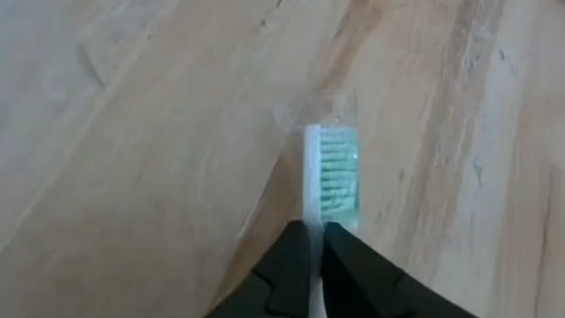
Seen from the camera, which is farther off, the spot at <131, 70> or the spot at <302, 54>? spot at <302, 54>
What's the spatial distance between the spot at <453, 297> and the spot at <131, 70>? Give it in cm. 12.3
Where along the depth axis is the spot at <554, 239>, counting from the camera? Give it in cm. 16.7
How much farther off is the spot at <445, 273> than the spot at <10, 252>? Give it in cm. 5.3
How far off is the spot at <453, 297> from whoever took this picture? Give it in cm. 13.3
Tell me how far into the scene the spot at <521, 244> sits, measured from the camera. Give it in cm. 15.6
